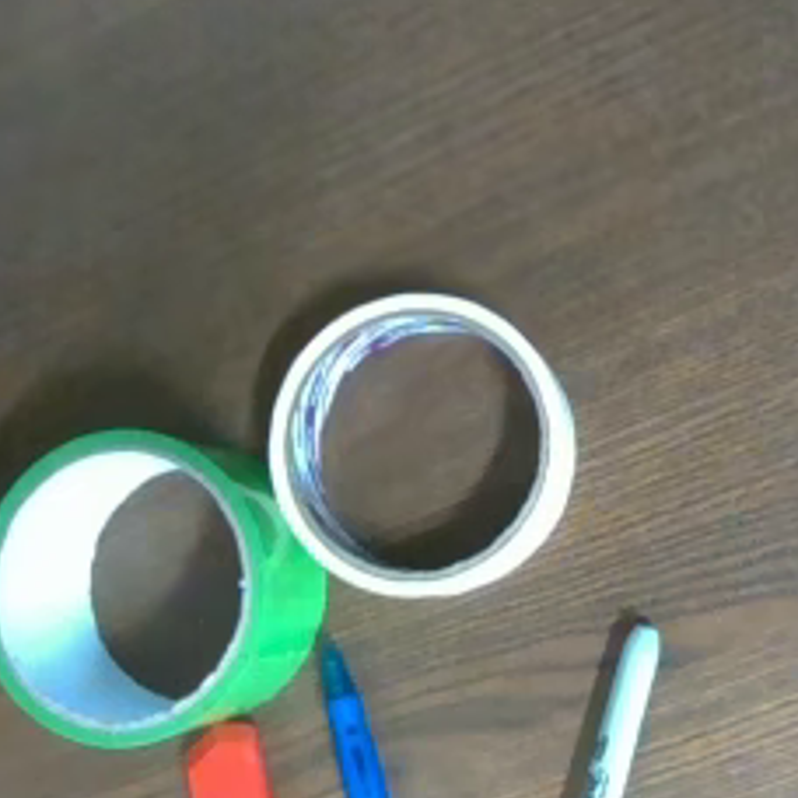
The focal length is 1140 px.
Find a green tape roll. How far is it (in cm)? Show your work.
Location: (61, 673)
Endpoints: (93, 434), (194, 724)
Size in the image = √((194 − 93)² + (724 − 434)²) = 307 px
Actual size ≈ 8.8 cm
Depth = focal length × actual size ÷ size in the image = 1140 × 8.8 ÷ 307 = 32.7 cm
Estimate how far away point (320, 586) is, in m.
0.356
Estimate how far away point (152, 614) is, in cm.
37.0
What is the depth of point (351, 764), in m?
0.343
